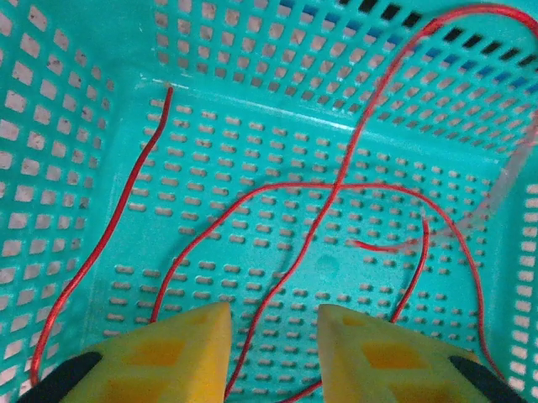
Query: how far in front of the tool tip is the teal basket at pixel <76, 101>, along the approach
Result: 8.0 centimeters
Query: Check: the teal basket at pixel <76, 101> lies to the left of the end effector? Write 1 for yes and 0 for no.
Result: 1
